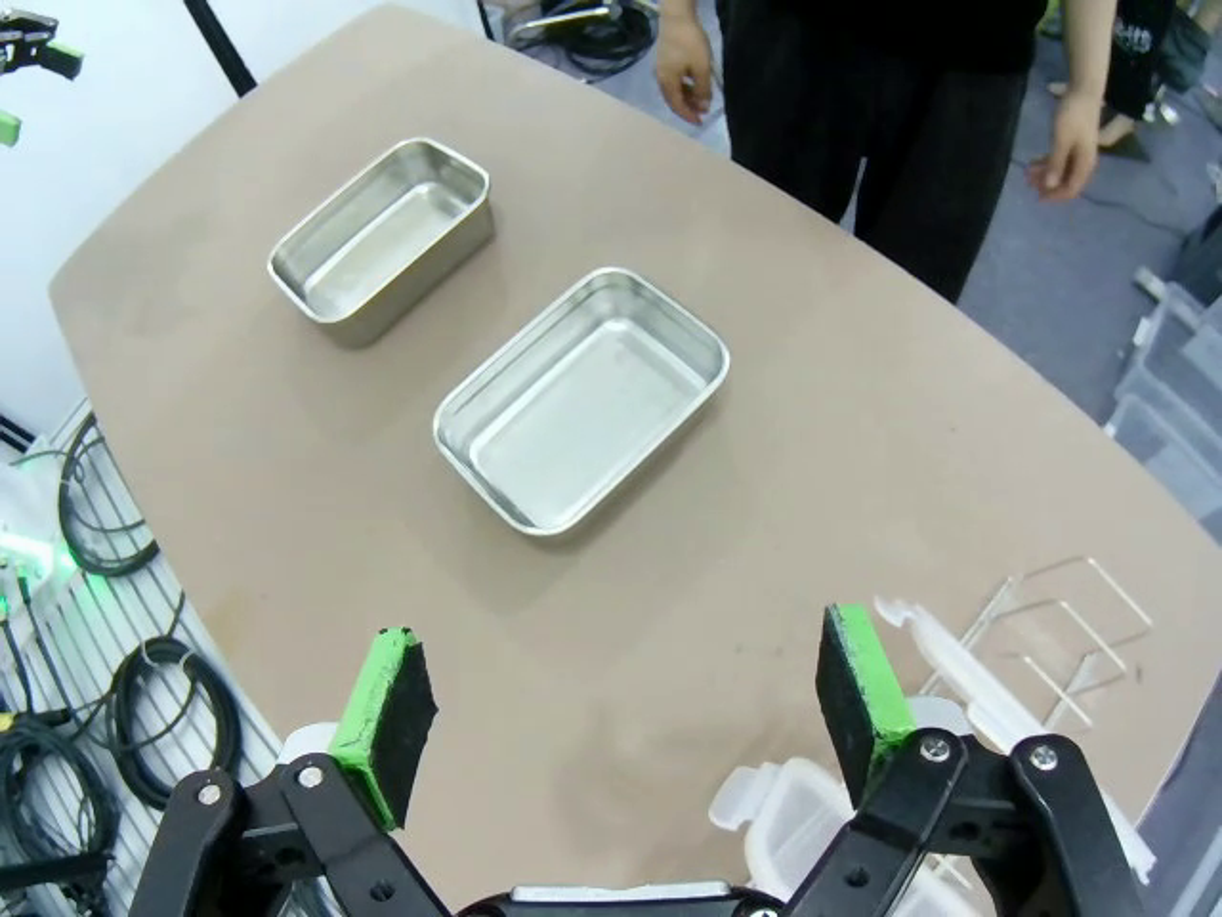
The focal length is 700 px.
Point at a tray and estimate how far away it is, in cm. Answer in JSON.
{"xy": [596, 383], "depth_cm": 51.3}
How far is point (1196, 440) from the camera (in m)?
1.223
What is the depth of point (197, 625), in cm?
62.8
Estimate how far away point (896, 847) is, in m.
0.071
